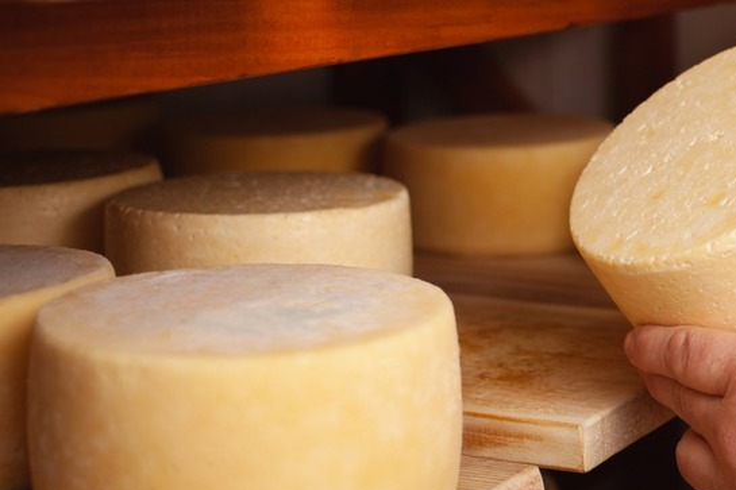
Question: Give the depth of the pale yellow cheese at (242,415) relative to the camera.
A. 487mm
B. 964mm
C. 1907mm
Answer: B.

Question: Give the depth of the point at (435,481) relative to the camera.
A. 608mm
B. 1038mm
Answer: B.

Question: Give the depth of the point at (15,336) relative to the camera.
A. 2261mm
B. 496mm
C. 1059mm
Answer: C.

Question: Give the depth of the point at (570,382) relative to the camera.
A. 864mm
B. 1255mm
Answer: B.

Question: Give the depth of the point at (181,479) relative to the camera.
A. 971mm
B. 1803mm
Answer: A.

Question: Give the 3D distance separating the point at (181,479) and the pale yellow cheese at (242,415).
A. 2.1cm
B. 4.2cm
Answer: B.

